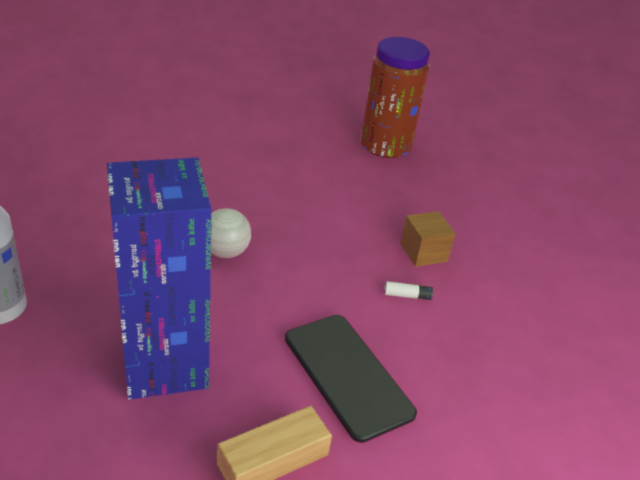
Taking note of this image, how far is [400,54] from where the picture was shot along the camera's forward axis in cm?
92.3

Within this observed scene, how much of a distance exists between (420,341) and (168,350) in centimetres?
25.9

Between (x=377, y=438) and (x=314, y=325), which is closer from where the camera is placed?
(x=377, y=438)

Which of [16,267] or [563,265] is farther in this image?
[563,265]

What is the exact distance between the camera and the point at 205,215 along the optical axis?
549 millimetres

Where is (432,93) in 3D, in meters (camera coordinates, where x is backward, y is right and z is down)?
(-1.168, 0.176, -0.230)

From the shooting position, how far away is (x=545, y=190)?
0.99 metres

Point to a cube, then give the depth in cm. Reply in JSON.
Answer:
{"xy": [427, 238], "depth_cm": 81.5}

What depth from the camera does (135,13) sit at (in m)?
1.28

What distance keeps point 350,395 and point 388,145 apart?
41.6 centimetres

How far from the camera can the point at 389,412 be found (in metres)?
0.67

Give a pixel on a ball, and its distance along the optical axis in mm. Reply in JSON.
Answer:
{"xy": [229, 233], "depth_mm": 781}

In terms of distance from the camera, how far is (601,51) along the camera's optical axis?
1365 mm

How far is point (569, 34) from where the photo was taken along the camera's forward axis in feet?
4.63

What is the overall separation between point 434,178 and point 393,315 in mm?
272

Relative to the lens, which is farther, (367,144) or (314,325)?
(367,144)

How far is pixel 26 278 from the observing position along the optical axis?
29.94 inches

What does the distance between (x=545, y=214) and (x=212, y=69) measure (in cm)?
54.9

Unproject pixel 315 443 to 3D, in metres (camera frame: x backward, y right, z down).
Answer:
(-0.610, -0.004, 0.167)
